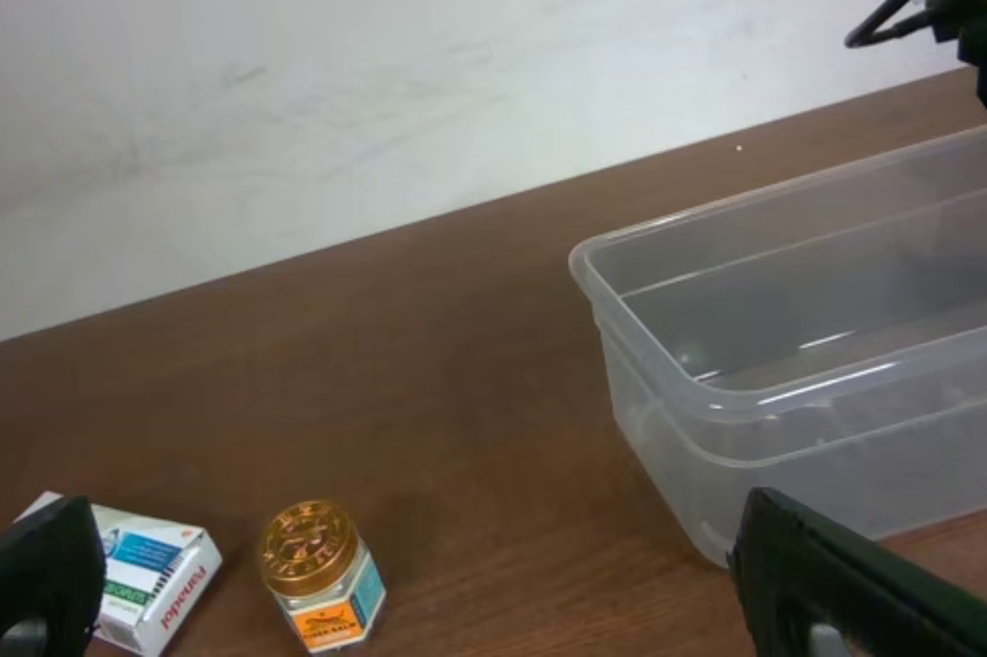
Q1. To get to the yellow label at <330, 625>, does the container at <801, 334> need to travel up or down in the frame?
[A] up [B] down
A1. B

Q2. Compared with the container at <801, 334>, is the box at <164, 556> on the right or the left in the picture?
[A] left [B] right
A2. A

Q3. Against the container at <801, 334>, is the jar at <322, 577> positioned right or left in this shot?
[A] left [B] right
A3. A

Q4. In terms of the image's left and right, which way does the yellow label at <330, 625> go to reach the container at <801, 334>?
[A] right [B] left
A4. A

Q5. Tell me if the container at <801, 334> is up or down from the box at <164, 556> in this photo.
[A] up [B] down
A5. A

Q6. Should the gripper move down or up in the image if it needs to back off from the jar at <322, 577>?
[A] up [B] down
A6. A

